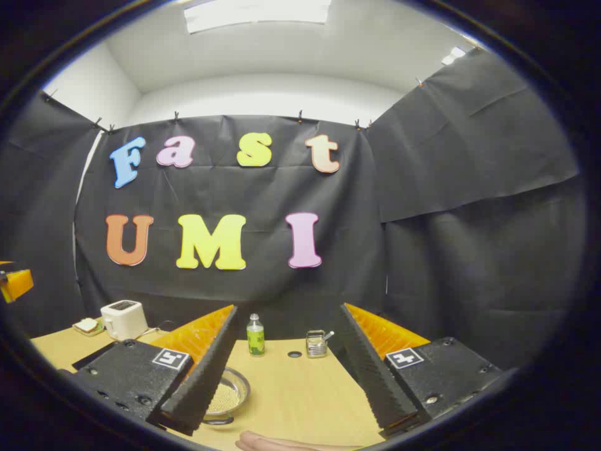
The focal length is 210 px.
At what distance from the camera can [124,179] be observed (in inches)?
31.85

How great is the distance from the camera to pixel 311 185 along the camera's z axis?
1.097m

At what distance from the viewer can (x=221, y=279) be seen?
0.906m

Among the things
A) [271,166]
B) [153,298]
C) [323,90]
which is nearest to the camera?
[153,298]

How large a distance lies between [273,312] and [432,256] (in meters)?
0.797

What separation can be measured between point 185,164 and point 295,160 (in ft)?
2.105

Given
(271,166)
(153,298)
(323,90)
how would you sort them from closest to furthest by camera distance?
(153,298)
(271,166)
(323,90)

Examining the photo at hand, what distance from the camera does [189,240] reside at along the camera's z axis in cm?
91.2

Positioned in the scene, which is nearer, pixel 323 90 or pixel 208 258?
pixel 208 258

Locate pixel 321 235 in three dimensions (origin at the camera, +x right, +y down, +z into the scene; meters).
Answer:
(0.108, 0.060, 1.022)

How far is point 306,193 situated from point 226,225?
1.523 feet

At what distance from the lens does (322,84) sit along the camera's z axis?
1.402 metres

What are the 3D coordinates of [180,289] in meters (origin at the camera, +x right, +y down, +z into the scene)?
(-0.596, 0.365, 0.831)

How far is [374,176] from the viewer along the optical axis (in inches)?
45.16

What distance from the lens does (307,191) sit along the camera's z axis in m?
1.088

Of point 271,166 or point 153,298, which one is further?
point 271,166

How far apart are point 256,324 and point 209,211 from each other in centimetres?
67.9

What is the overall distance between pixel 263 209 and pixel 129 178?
33.28 inches

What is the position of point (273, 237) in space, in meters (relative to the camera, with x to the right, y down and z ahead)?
(-0.134, 0.070, 1.005)

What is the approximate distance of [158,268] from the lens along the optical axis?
81.6cm

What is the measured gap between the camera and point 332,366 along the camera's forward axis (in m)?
0.539

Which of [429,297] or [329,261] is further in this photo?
[329,261]

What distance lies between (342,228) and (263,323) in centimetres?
70.0
